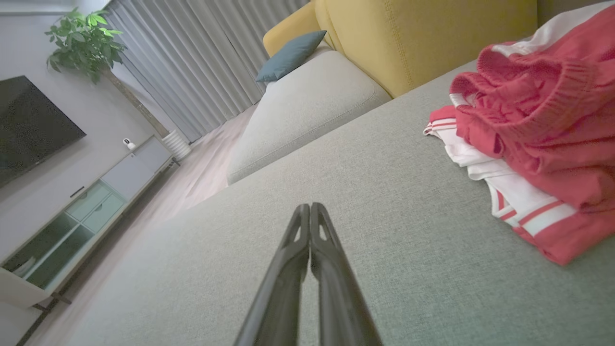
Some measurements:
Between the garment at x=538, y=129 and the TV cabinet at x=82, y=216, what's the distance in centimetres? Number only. 267.3
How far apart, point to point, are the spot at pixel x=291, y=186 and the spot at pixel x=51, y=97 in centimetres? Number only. 343.8
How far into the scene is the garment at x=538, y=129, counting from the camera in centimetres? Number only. 14.5
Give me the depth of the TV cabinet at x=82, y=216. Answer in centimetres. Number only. 189.1
